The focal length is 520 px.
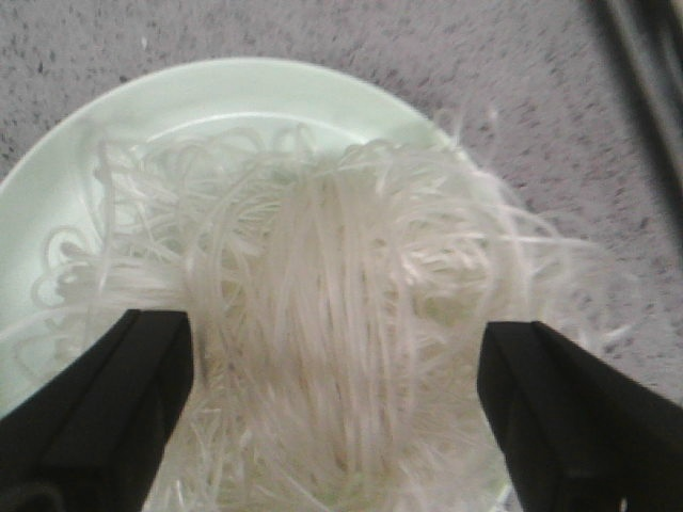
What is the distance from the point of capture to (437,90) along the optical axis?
0.21m

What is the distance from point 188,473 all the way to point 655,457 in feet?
0.38

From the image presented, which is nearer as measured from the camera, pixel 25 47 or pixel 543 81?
pixel 25 47

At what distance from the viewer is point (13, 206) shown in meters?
0.16

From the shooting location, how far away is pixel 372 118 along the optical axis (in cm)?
19.1

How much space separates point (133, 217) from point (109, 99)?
38mm

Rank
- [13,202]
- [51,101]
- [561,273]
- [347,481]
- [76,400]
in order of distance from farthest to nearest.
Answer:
[561,273]
[51,101]
[13,202]
[347,481]
[76,400]

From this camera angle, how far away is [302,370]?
0.450 ft

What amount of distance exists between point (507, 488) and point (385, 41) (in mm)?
165

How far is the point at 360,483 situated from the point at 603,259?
5.38 inches

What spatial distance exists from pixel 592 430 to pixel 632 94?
19.5 centimetres

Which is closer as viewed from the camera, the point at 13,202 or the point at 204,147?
the point at 13,202

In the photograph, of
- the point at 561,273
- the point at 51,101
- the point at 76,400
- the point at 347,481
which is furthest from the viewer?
the point at 561,273

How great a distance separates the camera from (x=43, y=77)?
183 mm

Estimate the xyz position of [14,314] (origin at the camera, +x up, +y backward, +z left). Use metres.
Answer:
(-0.025, -0.162, 0.100)

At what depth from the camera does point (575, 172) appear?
0.709ft

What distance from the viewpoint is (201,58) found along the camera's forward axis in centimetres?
19.5

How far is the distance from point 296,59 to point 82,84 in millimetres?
76

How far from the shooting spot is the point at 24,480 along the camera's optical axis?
0.06m

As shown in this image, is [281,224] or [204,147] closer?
[281,224]

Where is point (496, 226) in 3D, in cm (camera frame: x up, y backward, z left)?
(0.2, -18.0, -5.3)

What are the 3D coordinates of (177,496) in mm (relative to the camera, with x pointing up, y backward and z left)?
(-70, -140, 44)

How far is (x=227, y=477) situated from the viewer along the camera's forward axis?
0.14m
